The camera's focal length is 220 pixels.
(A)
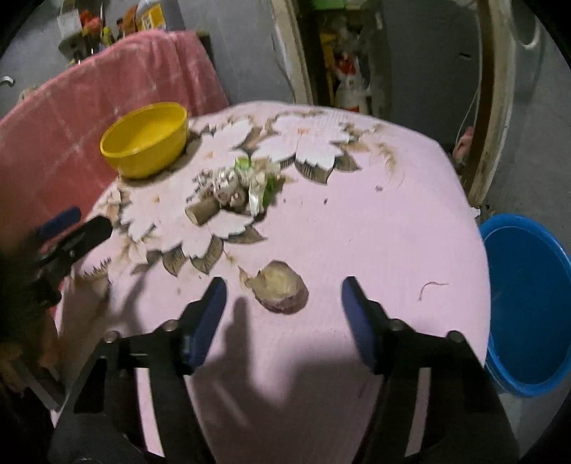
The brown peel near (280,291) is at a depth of 0.12 meters.
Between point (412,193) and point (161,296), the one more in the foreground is point (161,296).
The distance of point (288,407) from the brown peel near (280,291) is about 0.07 meters.
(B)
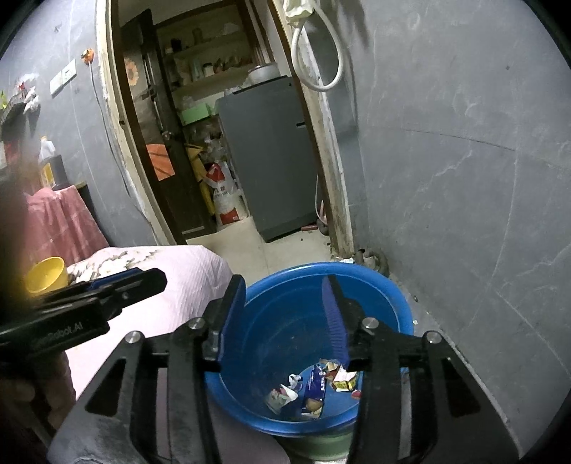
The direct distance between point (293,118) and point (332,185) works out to 0.47 meters.
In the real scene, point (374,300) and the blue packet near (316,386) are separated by 0.26 meters, point to point.
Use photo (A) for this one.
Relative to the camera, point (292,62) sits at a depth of 0.51 meters.
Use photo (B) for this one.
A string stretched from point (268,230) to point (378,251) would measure 0.65 meters.
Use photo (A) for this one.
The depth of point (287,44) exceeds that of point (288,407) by 0.38 meters.
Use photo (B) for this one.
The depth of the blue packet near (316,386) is 0.38 meters.
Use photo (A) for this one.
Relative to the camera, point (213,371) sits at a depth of 0.11 meters.
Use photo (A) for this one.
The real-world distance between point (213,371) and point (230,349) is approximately 0.02 meters.
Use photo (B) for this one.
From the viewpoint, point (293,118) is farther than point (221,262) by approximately 0.63 meters.
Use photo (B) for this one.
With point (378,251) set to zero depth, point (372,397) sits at -0.82 meters.
